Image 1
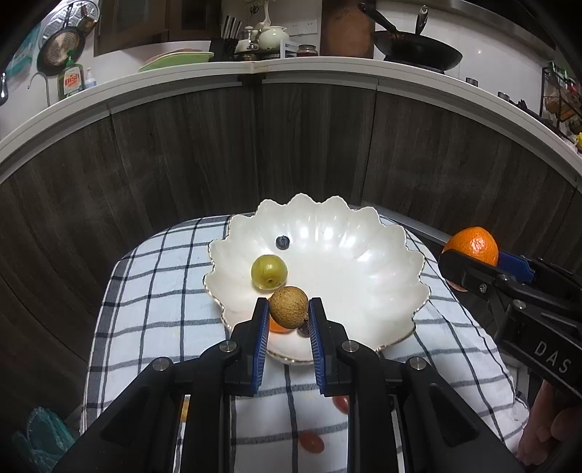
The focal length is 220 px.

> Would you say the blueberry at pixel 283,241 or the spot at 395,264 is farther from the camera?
The blueberry at pixel 283,241
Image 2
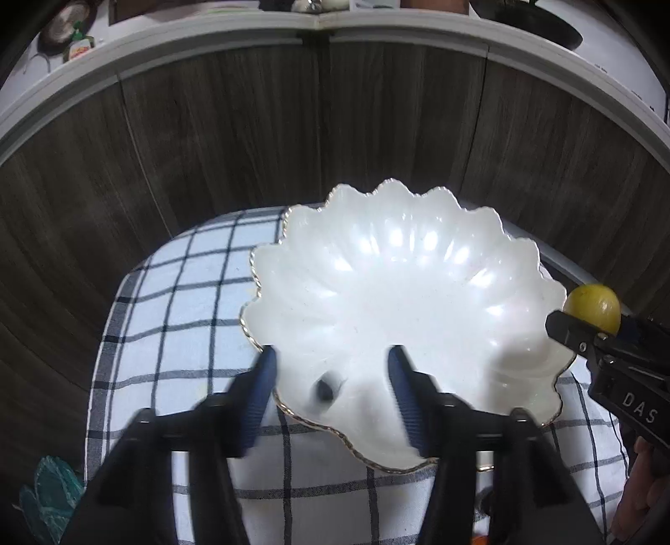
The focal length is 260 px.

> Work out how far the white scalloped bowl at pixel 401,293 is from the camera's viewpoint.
25.7 centimeters
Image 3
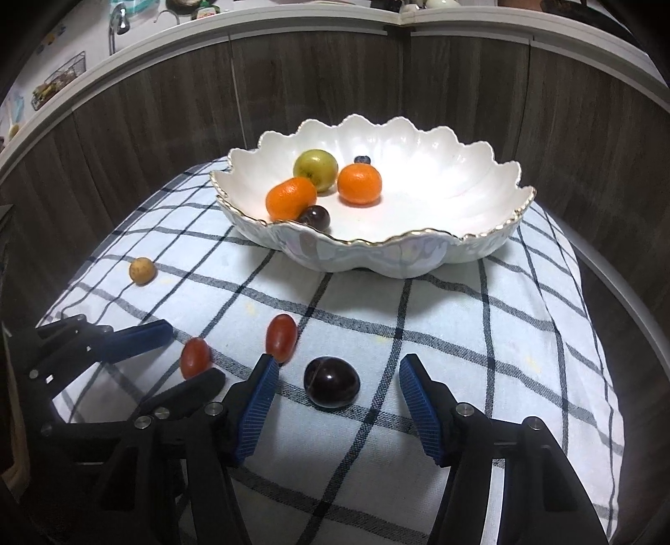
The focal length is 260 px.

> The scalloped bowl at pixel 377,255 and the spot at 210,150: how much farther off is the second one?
35.8 centimeters
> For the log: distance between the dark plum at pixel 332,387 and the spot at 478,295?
12.5 centimeters
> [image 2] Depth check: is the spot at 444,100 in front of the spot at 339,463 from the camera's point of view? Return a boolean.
False
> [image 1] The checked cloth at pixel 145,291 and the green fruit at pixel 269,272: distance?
20.6 centimeters
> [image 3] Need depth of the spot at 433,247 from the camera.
11.6 centimeters
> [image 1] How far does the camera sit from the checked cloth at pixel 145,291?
29.7 centimeters
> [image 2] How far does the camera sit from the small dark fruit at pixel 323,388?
17.9 centimeters
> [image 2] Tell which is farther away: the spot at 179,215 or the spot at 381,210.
The spot at 179,215
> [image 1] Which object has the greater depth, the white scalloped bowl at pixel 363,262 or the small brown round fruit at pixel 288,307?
The white scalloped bowl
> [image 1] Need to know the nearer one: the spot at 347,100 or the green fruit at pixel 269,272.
The green fruit at pixel 269,272
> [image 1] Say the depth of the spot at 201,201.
61.8 centimeters
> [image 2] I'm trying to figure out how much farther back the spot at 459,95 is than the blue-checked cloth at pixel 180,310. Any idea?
8.8 centimeters
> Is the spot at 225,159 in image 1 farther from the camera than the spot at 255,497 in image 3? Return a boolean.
True
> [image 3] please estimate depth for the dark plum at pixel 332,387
11.1 centimeters
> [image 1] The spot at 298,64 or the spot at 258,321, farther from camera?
The spot at 298,64
